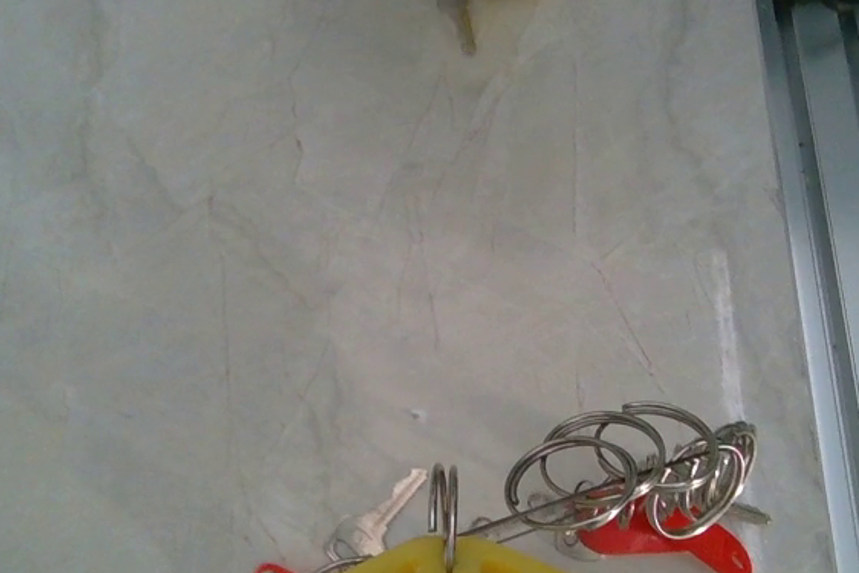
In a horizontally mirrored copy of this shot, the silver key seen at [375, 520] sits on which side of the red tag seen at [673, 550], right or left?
Right.

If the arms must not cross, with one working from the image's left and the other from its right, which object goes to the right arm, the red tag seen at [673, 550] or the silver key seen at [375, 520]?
The red tag.

